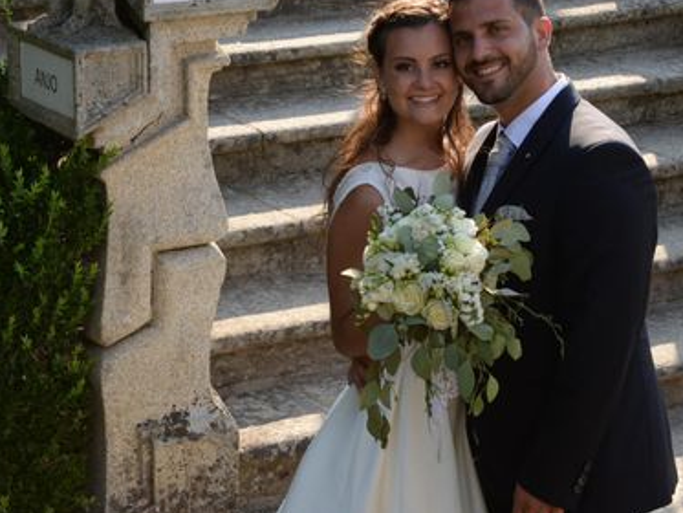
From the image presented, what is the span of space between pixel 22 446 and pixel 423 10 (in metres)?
1.53

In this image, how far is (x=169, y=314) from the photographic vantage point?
5172mm

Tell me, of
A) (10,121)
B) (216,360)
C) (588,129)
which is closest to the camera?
(588,129)

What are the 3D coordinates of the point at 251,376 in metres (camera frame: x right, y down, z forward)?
(-0.28, 0.38, 6.11)

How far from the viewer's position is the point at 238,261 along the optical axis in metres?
6.41

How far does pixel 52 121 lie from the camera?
494 cm

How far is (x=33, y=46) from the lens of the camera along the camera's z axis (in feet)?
16.2

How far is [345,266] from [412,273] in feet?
1.62

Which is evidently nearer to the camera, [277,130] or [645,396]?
[645,396]

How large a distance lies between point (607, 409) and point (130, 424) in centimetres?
153

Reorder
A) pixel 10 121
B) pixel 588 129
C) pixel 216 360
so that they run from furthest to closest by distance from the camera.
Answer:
pixel 216 360 → pixel 10 121 → pixel 588 129

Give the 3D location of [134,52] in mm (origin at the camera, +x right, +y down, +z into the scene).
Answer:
(-522, -515, 4908)

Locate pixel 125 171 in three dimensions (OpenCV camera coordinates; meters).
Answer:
(-0.55, -0.22, 5.00)

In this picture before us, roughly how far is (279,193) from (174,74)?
1.76 m

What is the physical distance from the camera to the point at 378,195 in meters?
4.51

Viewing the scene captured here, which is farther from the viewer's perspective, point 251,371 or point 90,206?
point 251,371

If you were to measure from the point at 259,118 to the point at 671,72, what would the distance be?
1.88m

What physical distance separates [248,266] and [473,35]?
224 centimetres

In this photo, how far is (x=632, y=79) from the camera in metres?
7.67

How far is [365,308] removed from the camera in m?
4.16

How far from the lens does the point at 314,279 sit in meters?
6.51

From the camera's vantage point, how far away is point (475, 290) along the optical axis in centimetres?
405
